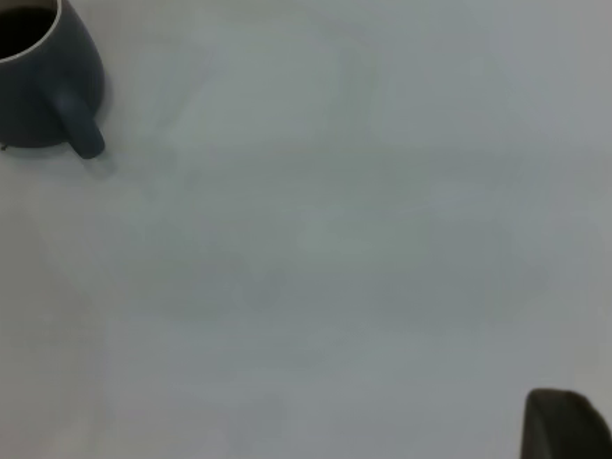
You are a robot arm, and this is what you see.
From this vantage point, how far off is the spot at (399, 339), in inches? 19.8
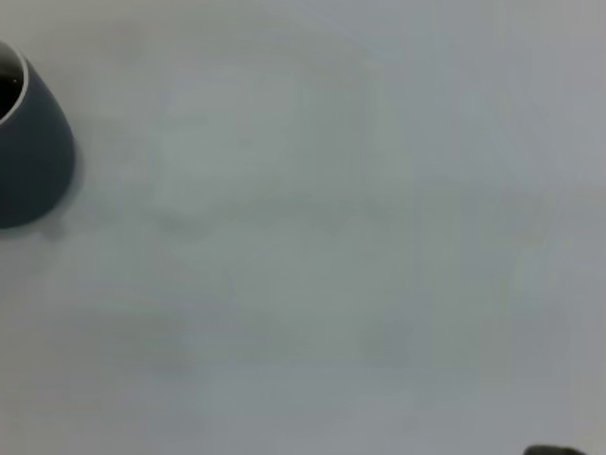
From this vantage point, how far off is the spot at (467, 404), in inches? 19.6
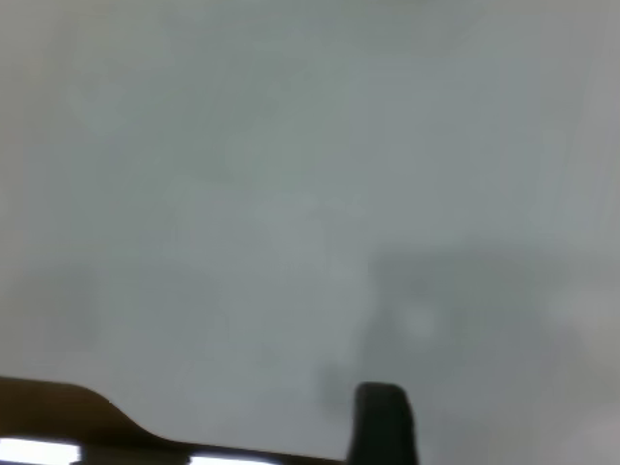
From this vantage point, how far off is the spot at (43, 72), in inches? 18.9
